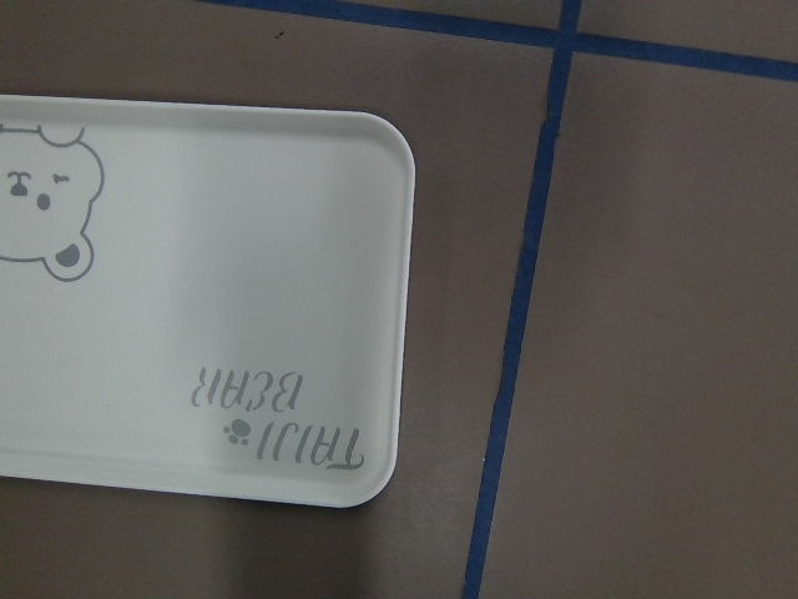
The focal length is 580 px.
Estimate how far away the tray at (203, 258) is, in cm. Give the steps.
True span: about 22.5 cm
Edge pixels: (189, 492), (208, 106)
Span in pixels = sqrt((208 - 189)^2 + (492 - 106)^2) = 386 px
Distance = focal length * true span / span in pixels = 580 * 22.5 / 386 = 33.8 cm
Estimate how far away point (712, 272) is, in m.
0.323
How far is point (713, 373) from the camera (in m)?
0.326
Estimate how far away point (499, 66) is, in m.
0.321
